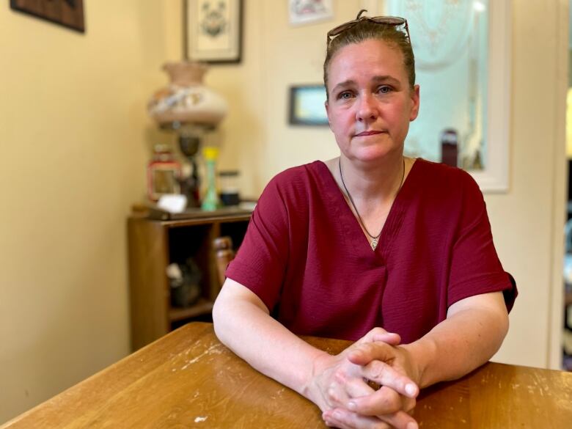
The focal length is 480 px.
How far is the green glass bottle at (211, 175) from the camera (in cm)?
216.4
